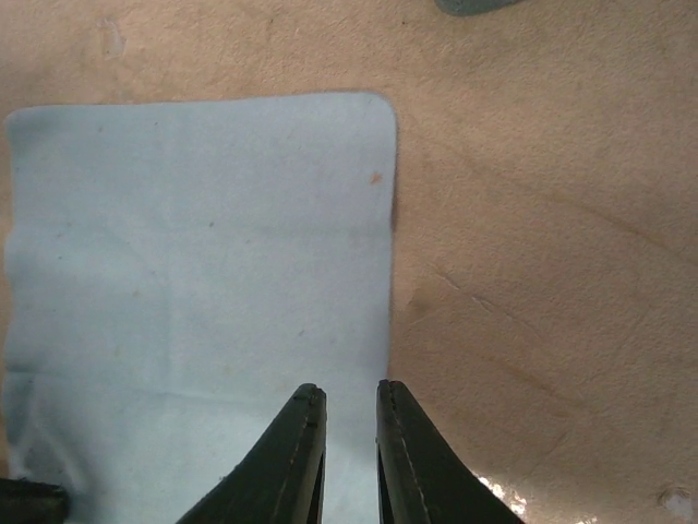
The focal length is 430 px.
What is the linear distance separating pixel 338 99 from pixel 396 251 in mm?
45

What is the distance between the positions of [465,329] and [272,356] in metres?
0.056

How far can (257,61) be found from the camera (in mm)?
125

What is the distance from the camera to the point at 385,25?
0.380 feet

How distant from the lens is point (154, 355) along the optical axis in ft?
0.445

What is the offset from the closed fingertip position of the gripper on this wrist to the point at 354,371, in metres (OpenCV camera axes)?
(0.001, -0.002, 0.024)

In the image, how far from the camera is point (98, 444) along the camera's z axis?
14.1 centimetres

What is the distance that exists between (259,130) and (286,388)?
2.99 inches

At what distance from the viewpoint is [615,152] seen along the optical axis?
10.3 centimetres

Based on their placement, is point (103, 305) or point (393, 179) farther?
point (103, 305)

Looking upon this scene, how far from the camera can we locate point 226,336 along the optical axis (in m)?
0.129

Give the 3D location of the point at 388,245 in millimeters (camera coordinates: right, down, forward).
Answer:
(11, -4, 117)

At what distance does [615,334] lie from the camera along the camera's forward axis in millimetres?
103

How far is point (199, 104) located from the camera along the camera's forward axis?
13.0 cm

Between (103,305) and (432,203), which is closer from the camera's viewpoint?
(432,203)

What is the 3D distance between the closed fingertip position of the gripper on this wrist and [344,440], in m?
0.031

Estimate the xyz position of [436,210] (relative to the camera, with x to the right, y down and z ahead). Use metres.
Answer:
(0.023, -0.013, 0.113)

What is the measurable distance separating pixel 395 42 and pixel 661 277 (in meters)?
0.090

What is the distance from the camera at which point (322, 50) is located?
0.395 feet

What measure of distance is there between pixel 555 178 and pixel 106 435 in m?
0.157

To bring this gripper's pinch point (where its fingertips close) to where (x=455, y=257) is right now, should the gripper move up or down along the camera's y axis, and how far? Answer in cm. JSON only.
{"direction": "up", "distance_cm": 3.4}

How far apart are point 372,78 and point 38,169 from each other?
0.119 metres

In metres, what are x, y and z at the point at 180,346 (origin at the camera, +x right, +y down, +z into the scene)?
(-0.053, 0.027, 0.133)

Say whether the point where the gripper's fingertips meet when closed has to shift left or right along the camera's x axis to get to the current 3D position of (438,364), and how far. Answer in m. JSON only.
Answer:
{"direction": "right", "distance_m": 0.023}
